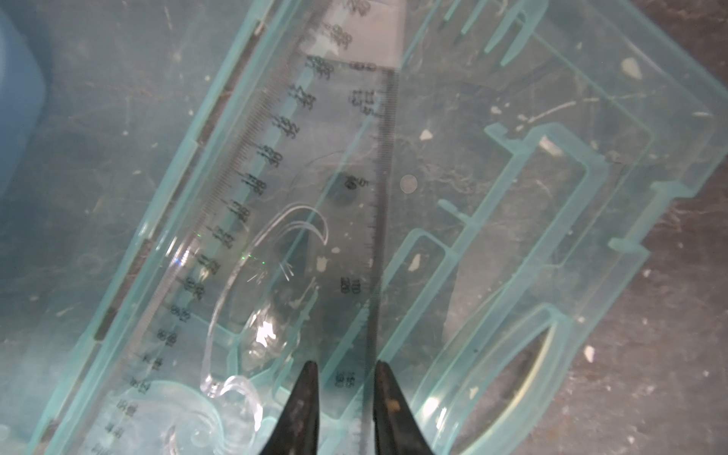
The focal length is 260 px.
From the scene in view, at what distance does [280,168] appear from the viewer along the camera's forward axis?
0.094 m

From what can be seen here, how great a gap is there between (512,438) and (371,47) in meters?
0.160

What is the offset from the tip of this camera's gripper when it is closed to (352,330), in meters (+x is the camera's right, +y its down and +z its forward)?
(0.000, -0.012, 0.009)

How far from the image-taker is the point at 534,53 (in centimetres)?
9.0

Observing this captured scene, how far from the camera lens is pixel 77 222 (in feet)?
0.308

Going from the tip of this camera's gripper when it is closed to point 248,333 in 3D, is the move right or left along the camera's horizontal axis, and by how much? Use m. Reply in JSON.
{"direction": "left", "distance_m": 0.042}

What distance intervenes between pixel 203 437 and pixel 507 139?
0.542 ft

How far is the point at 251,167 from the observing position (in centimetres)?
9.4

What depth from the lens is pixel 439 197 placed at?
9.6 cm

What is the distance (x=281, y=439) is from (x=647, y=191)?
148 millimetres

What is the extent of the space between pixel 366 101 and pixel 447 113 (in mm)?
29

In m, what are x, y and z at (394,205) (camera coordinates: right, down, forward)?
(0.017, -0.008, 0.096)

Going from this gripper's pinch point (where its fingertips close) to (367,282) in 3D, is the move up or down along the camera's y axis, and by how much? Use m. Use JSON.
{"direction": "up", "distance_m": 0.030}

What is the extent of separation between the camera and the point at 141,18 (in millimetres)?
85

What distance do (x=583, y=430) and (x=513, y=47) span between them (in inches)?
5.96

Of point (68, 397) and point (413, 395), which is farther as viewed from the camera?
point (68, 397)

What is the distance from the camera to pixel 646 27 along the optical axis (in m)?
0.090

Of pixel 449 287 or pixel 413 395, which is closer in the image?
pixel 413 395

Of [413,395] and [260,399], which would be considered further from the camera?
[260,399]

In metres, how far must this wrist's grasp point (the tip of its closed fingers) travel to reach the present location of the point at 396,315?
0.026

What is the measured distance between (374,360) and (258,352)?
0.048 metres

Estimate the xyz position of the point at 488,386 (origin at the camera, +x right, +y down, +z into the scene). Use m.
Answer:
(0.059, 0.063, 0.108)

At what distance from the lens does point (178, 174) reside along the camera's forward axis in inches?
3.64

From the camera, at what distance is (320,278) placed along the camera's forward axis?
0.101 metres

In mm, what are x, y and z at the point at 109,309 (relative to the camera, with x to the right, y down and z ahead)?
(-94, 30, 99)
